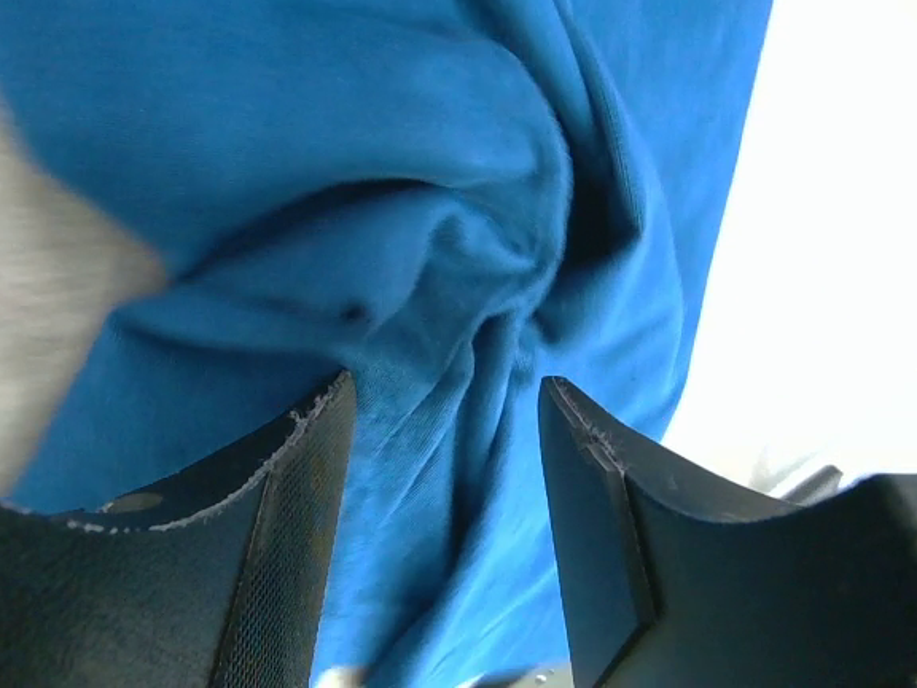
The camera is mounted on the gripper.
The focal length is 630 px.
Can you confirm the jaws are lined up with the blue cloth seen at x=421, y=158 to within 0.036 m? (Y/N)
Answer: N
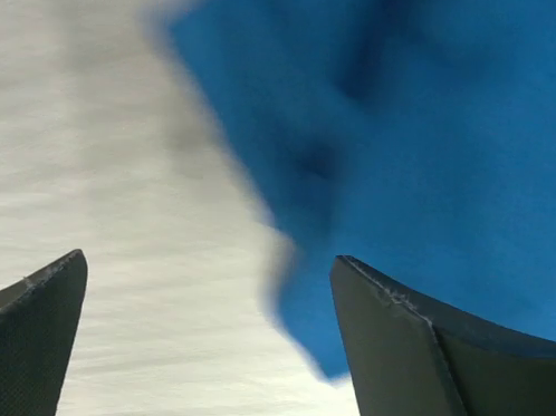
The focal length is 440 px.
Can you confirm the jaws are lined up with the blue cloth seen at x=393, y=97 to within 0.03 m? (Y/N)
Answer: N
